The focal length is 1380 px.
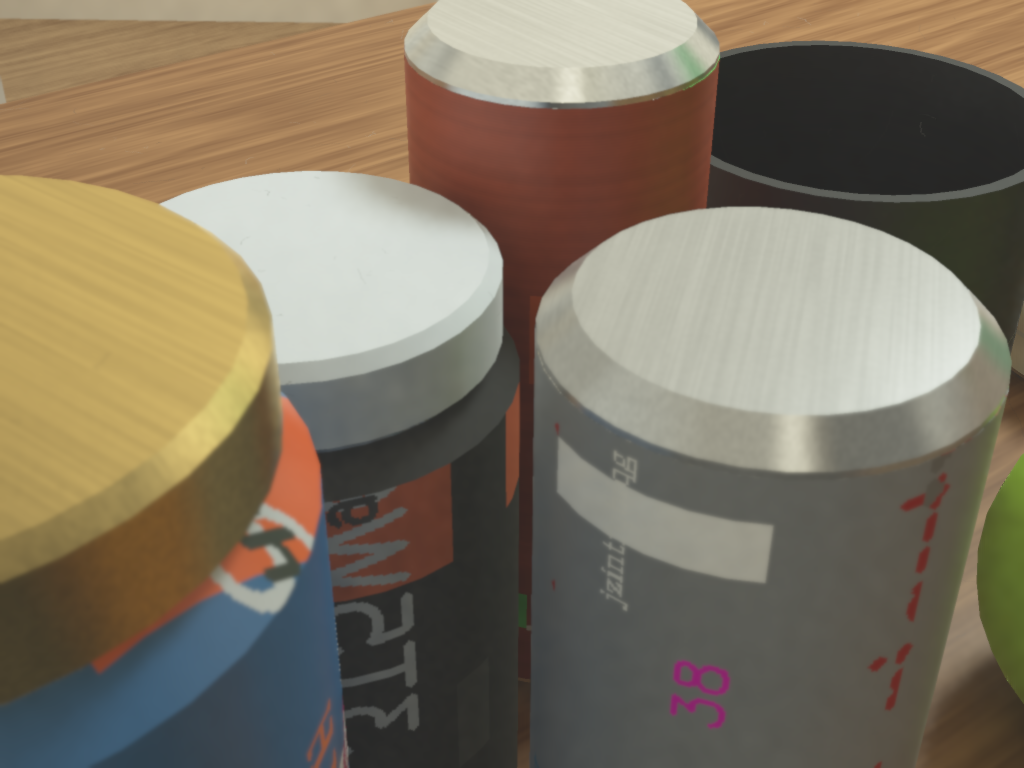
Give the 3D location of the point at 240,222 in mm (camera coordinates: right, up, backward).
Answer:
(-42, 25, -212)

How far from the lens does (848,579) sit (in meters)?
0.144

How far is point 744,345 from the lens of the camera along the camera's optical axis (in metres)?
0.147

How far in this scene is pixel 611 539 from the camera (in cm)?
15.0

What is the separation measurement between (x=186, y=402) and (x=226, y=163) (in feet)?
1.303

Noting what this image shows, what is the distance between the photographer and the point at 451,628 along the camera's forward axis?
0.697 feet

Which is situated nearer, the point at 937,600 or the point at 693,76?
the point at 937,600

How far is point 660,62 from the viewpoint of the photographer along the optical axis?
216 mm

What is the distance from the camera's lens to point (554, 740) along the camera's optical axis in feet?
0.584

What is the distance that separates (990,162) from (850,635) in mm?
206

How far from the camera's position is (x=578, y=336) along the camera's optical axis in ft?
0.490

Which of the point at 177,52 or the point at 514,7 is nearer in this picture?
the point at 514,7

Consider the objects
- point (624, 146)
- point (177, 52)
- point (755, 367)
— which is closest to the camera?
point (755, 367)

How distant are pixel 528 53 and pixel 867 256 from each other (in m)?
0.076

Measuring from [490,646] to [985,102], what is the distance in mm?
184

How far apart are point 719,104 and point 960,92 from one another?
0.056m

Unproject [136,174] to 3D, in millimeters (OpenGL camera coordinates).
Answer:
(-132, 74, -486)

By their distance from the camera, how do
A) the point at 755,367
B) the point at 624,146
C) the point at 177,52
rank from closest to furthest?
the point at 755,367 → the point at 624,146 → the point at 177,52

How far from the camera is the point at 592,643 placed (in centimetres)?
16.1

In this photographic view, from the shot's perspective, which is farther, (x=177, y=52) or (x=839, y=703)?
(x=177, y=52)

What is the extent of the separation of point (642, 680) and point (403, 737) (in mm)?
72

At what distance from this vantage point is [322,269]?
0.657 feet

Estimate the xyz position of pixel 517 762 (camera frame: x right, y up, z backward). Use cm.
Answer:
(0.1, -7.2, -26.1)
